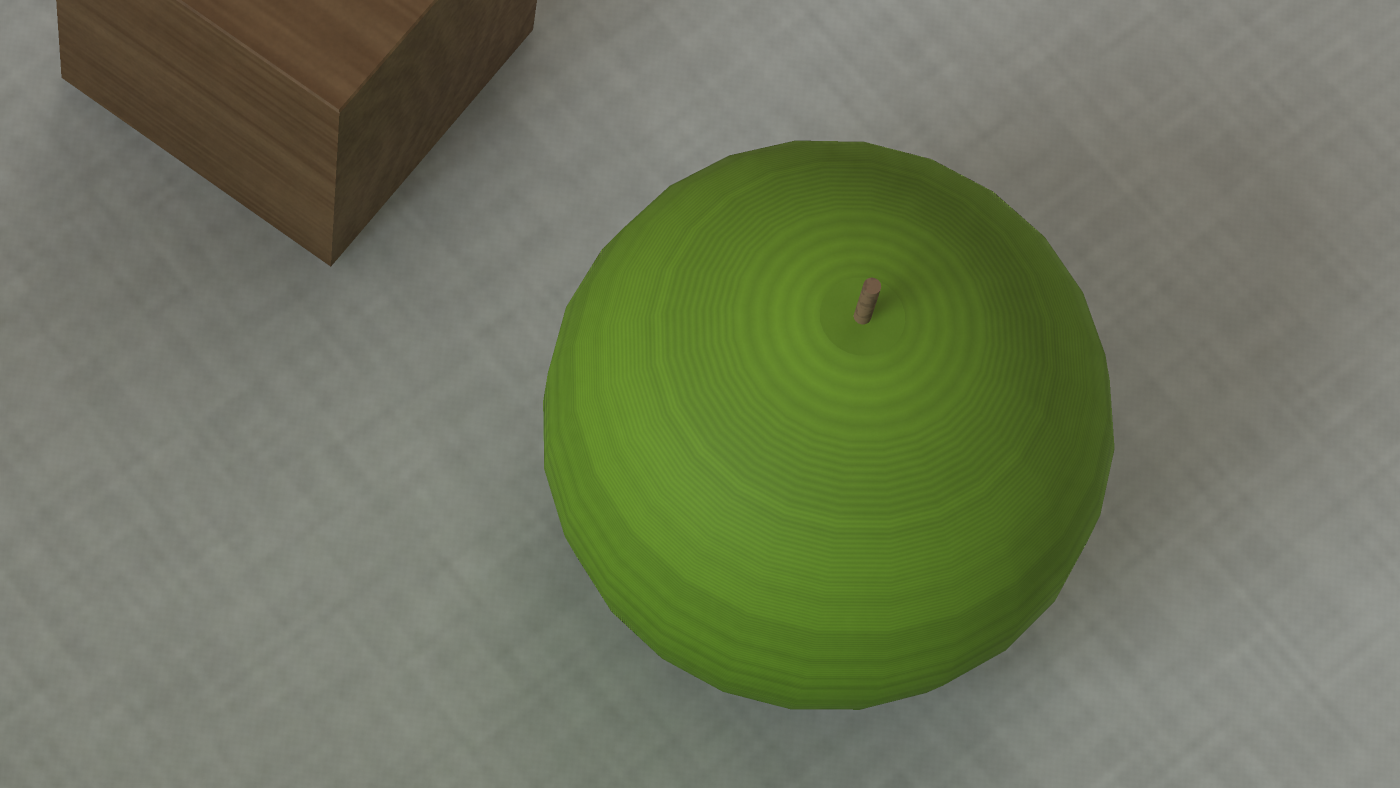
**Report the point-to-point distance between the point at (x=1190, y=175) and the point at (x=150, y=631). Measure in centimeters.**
18.5

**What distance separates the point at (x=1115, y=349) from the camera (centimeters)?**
71.2

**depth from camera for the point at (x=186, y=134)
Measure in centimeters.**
69.8

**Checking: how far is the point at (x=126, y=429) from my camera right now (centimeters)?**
69.0

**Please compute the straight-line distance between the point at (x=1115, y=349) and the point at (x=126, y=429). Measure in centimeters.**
15.7

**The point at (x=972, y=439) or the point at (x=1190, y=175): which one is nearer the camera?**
point at (x=972, y=439)

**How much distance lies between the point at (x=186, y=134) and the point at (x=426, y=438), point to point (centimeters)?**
6.1

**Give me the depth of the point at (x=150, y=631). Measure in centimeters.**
67.7

